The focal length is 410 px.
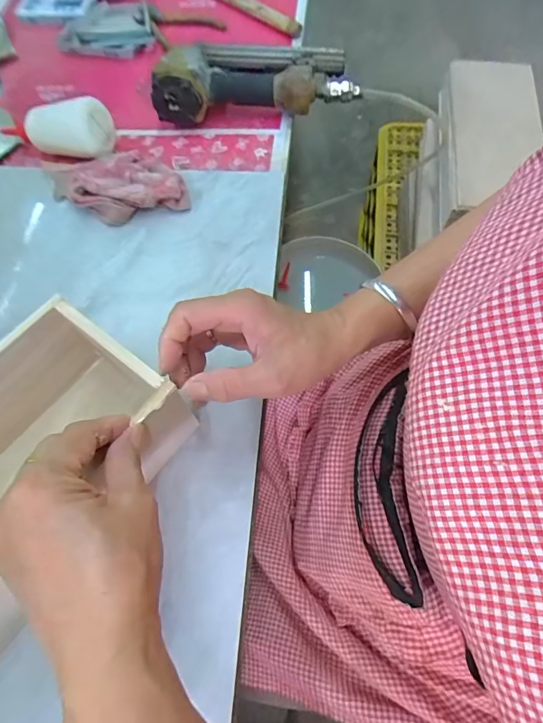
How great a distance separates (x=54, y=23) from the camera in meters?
0.685

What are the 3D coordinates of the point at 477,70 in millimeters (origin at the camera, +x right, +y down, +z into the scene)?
(352, -499, 708)

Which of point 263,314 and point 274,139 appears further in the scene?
point 274,139

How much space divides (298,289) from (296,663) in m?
0.678

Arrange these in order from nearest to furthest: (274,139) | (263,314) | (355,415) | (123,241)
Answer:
1. (263,314)
2. (355,415)
3. (123,241)
4. (274,139)

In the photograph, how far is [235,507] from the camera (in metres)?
0.330

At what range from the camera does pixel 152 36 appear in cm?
62.6

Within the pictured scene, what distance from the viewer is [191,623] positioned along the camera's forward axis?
0.301 m

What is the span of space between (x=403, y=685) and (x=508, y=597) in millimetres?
225

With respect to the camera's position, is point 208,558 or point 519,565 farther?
point 208,558

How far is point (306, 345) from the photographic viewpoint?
0.921 ft

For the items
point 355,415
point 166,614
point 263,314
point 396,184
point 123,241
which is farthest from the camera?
point 396,184

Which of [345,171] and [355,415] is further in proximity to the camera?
[345,171]

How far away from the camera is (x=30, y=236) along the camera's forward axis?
45.5 cm

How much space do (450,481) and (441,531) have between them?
0.020 metres

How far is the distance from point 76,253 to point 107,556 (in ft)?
1.188

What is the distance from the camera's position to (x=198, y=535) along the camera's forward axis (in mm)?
324

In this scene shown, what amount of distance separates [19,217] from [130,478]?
0.389 m

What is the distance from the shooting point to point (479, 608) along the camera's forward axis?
0.490ft

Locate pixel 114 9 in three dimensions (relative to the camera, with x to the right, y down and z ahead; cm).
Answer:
(-25.9, -57.9, 68.0)

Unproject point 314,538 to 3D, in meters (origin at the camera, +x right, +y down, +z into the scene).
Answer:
(0.037, 0.152, 0.354)

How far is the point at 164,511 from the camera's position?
331 millimetres

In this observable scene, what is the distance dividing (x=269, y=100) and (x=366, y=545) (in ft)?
1.726
